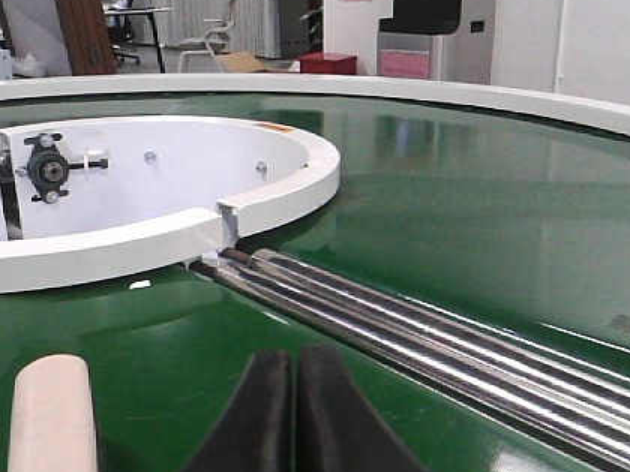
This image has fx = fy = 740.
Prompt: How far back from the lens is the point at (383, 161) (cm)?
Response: Roughly 106.6 centimetres

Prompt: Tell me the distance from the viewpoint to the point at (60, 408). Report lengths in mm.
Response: Roughly 364 millimetres

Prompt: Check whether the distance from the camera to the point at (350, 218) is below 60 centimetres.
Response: Nope

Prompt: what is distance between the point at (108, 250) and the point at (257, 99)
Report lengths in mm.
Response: Roughly 1011 millimetres

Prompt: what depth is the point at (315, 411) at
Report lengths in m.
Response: Roughly 0.099 metres

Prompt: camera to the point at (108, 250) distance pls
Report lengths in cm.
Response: Roughly 63.3 centimetres

